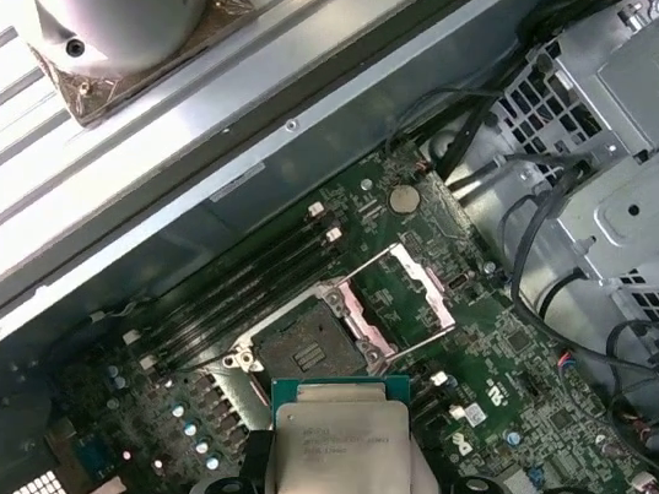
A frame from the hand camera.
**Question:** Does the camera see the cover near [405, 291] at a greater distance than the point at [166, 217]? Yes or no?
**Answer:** Yes.

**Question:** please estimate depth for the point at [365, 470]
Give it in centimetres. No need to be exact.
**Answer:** 15cm.

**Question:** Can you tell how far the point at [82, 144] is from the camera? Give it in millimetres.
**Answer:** 366mm.

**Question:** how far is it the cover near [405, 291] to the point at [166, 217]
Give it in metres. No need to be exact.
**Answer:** 0.19m.

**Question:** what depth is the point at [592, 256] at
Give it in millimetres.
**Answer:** 254mm.

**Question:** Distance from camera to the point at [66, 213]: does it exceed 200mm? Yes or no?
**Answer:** Yes.

